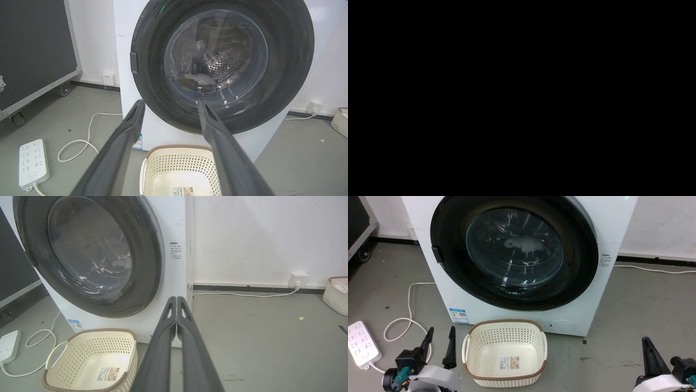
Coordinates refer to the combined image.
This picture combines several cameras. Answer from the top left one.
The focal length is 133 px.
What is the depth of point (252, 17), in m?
0.319
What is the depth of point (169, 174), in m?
0.572
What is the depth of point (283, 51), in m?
0.329
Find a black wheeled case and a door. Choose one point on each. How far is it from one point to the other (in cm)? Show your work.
Black wheeled case: at (35, 49), depth ≈ 68.4 cm
Door: at (285, 67), depth ≈ 34.2 cm
Difference in the image plane ≈ 106.3 cm
Depth difference = 68.4 - 34.2 = 34.2 cm
Distance = √(difference in the image plane² + depth difference²) = √(106.3² + 34.2²) = 111.7 cm
